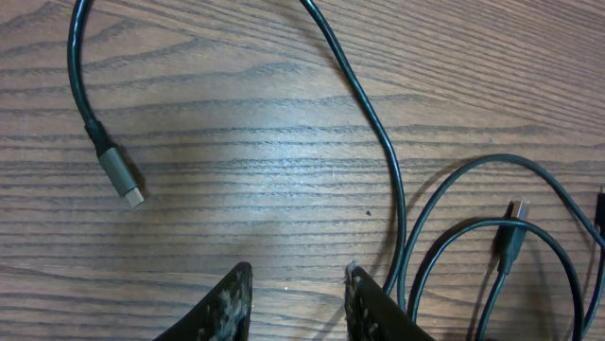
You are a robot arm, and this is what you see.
[INFO] lateral gap from the fingertips to the small plug at <511, 235>: Right by 139 mm.
[INFO] lateral gap from the fingertips to the silver-tipped plug at <112, 161>: Left by 86 mm.
[INFO] forward gap from the gripper tips along the approach axis to the silver-tipped plug at <112, 161>: 55 mm.
[INFO] Up/down to aim the fingers at the silver-tipped plug at <112, 161> (camera frame): Up.
[INFO] axial distance tip to the small plug at <511, 235>: 92 mm.
